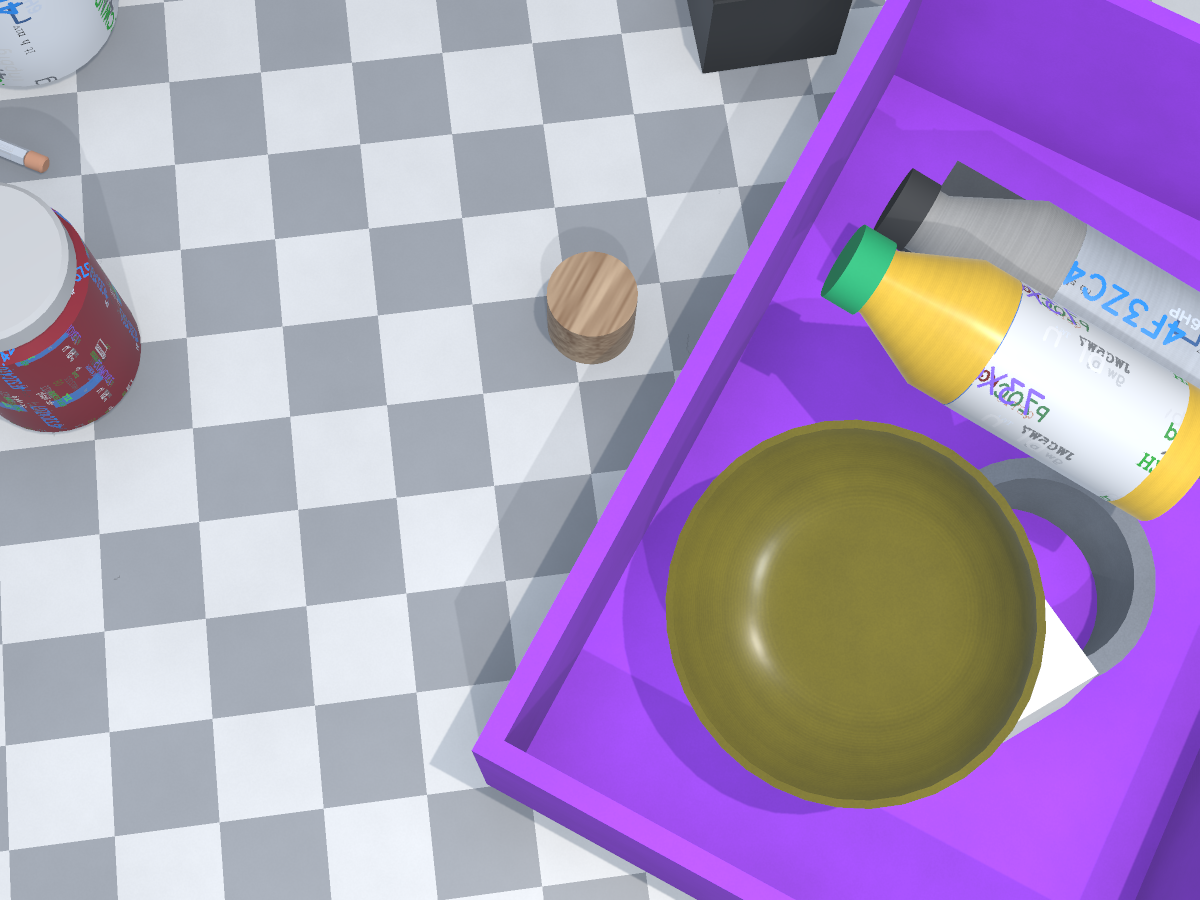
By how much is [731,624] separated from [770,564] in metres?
0.03

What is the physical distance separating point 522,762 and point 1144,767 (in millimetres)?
279

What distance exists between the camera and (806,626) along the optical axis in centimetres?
62.7

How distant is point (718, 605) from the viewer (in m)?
0.63

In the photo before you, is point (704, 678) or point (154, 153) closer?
point (704, 678)

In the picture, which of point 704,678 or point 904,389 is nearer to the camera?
point 704,678

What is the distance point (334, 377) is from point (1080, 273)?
31.6cm

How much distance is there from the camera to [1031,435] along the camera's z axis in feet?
1.97

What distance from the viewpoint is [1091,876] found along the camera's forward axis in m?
0.68

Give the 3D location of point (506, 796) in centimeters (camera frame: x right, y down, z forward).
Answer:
(-3.8, 14.1, 68.5)

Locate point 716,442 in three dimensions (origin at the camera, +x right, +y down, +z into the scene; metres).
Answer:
(0.050, -0.003, 0.726)

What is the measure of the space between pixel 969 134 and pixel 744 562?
0.26m

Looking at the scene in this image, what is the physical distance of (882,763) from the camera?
23.75 inches

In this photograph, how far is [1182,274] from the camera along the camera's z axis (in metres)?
0.75

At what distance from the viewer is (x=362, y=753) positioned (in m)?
0.69

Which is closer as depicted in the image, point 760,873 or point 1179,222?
point 760,873

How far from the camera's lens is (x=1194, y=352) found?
2.073 ft

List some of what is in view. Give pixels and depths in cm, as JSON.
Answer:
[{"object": "bowl", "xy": [855, 614], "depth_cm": 62.0}, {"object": "bottle", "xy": [1027, 370], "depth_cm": 58.7}]
